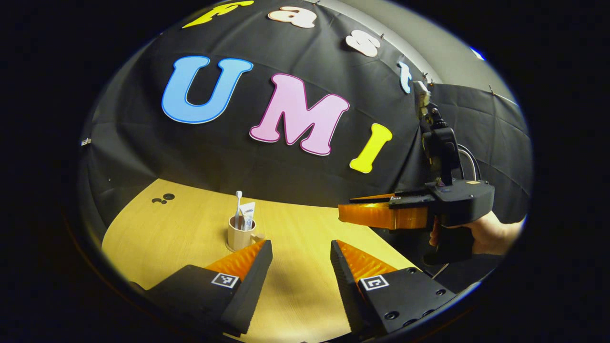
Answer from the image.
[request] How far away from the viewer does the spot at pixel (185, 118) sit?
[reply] 0.378 m
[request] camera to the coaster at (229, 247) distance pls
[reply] 0.343 m
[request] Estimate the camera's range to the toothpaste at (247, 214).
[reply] 0.340 m
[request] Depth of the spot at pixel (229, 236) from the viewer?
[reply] 0.337 m
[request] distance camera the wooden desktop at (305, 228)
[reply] 0.583 m
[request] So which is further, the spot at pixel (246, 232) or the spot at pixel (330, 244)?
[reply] the spot at pixel (330, 244)
